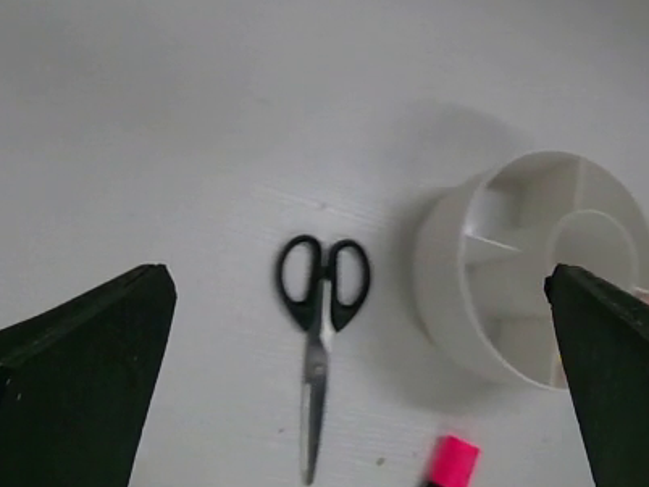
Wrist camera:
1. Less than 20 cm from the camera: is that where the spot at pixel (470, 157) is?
no
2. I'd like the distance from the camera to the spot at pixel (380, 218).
Roughly 44.3 cm.
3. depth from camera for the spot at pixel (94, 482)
The spot at pixel (94, 482) sits about 11.7 cm away.
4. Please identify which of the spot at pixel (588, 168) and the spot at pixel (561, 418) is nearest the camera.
The closer one is the spot at pixel (588, 168).
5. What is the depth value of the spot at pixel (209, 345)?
It's roughly 40.1 cm from the lens.
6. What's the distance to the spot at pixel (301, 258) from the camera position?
It's 42.2 cm away.
